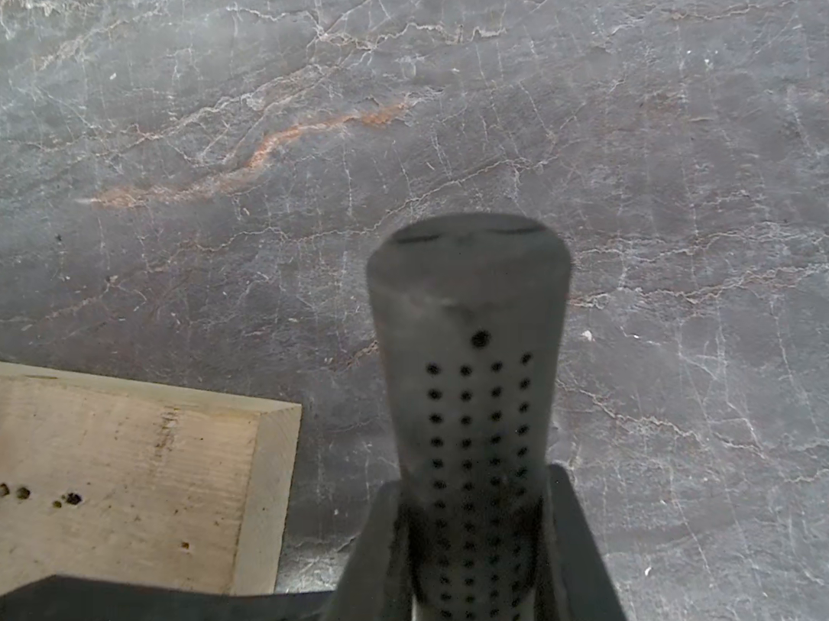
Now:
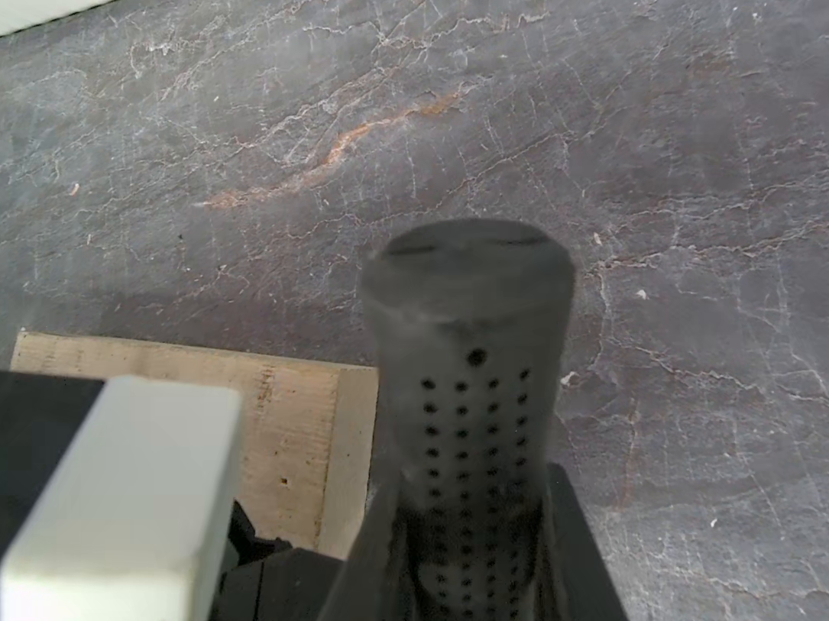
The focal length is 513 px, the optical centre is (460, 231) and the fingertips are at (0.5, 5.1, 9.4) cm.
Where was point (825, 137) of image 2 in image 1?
[765, 190]
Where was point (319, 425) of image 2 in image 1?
[232, 480]
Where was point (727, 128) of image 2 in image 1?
[676, 172]
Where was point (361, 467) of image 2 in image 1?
[276, 520]
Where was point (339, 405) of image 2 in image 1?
[257, 455]
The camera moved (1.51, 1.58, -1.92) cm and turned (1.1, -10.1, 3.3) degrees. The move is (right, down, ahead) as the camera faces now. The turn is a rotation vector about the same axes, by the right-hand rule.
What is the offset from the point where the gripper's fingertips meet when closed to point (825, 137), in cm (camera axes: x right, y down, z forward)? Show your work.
Match in image 1: (765, 190)
Lens distortion: small
Corrected for the turn = (765, 190) rotated by (-1.1, 10.1, -3.3) degrees = (899, 172)
Disparity in x = 899 - 825 = 74 px
Pixels from centre = 899 - 460 = 439 px
Depth = (focal length · move right - pixels from centre · move ahead) / disparity = (513 · 1.51 - 439 · (-1.92)) / 74 = (774.63 - (-842.88)) / 74 = 1617.51 / 74 = 21.9 cm
Right of the camera ≈ 15.6 cm
Down from the camera ≈ -3.7 cm
From the fingertips = (right, down, depth) - fingertips = (15.6, -3.7, 21.9) - (0.5, 5.1, 9.4) = (15.1, -8.8, 12.5) cm
Would the fingertips close on that exact spot? no
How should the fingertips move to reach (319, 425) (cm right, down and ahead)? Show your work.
Match in image 1: (232, 480)
Lens distortion: small
Corrected for the turn = (232, 480) rotated by (-1.1, 10.1, -3.3) degrees = (346, 487)
Disparity in y = 487 - 425 = 62 px
Pixels from centre = 487 - 231 = 256 px
Depth = (focal length · move down - pixels from centre · move ahead) / disparity = (513 · 1.58 - 256 · (-1.92)) / 62 = (810.54 - (-491.52)) / 62 = 1302.06 / 62 = 21.0 cm
Right of the camera ≈ -5.8 cm
Down from the camera ≈ 7.4 cm
From the fingertips = (right, down, depth) - fingertips = (-5.8, 7.4, 21.0) - (0.5, 5.1, 9.4) = (-6.3, 2.3, 11.6) cm
Would the fingertips close on that exact spot? no
